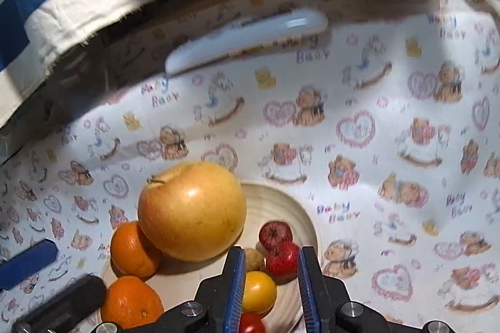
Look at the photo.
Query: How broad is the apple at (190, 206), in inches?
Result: 3.4
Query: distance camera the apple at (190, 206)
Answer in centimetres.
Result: 19.1
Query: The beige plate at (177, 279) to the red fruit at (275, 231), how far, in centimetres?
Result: 9.3
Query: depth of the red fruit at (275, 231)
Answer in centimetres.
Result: 21.1
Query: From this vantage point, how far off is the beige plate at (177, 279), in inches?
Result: 8.6
